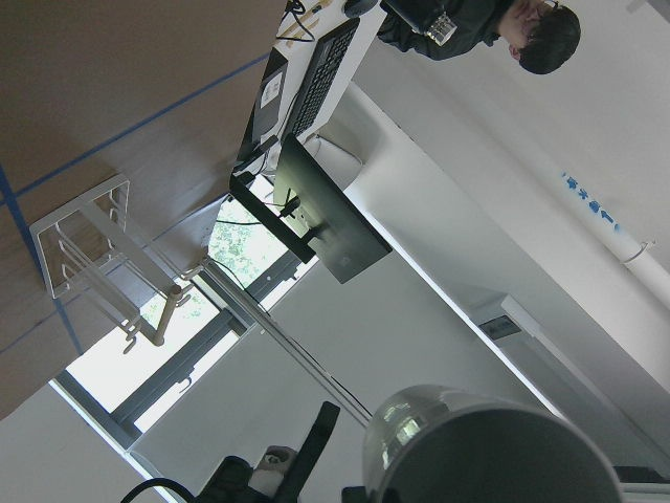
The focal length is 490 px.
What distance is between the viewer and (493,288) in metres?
2.581

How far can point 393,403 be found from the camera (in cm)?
22.2

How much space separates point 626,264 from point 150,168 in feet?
7.755

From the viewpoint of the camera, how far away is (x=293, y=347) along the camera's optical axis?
4.438 ft

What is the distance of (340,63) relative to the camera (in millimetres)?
1351

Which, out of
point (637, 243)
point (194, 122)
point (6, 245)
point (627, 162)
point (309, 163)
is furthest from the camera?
point (627, 162)

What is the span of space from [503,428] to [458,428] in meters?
0.018

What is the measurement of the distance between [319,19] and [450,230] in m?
1.659

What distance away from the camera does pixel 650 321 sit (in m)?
2.371

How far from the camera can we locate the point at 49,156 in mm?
499

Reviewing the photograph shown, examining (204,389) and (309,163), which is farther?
(204,389)

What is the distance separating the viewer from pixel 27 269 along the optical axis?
0.643 meters

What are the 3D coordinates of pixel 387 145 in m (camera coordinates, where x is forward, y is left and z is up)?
(2.422, -0.260, 0.543)

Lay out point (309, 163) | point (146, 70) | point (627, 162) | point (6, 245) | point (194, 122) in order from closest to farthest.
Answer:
1. point (146, 70)
2. point (6, 245)
3. point (194, 122)
4. point (309, 163)
5. point (627, 162)

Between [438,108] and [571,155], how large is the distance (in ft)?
2.603

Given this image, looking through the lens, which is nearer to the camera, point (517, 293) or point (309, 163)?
point (309, 163)

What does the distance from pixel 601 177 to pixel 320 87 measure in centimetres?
192.4

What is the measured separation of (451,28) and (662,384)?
2.127m

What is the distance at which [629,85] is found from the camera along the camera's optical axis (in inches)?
87.45

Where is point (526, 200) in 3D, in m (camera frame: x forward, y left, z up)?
(2.377, -0.930, 0.262)

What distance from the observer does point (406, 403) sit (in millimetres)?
209

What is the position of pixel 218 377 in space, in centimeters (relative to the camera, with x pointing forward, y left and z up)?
(237.5, 57.2, -60.2)
